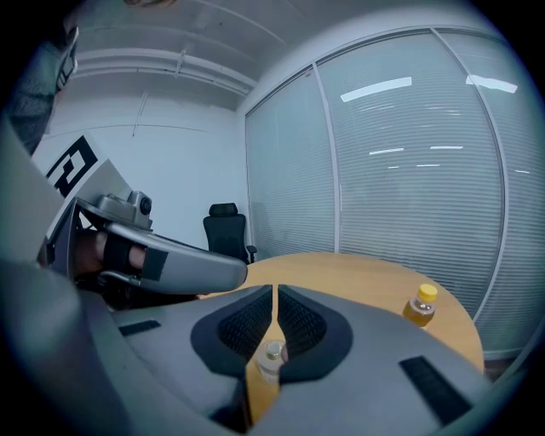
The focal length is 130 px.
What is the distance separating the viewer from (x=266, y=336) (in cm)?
26.9

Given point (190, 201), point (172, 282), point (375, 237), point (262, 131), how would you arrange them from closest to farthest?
1. point (172, 282)
2. point (375, 237)
3. point (262, 131)
4. point (190, 201)

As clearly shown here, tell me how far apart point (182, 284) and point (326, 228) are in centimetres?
94.3

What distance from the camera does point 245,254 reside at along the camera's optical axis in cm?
154.0

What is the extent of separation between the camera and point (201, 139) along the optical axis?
1.334 meters

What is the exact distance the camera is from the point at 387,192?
1.914 ft

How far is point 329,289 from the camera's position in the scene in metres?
0.453

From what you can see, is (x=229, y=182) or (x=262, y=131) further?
(x=229, y=182)

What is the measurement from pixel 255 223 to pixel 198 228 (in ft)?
2.318

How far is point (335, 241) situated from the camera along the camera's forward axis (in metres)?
0.852

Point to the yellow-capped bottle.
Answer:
(421, 305)

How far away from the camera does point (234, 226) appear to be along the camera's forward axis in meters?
1.524

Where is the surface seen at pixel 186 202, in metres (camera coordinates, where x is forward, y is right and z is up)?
(1.326, -1.025, 0.233)

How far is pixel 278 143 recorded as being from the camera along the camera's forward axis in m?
1.107

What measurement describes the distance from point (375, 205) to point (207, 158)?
5.832 ft

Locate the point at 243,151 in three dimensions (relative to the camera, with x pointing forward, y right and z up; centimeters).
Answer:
(151.6, -40.7, 92.0)

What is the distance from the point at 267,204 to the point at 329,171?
2.309 ft

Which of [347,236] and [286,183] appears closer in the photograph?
[347,236]
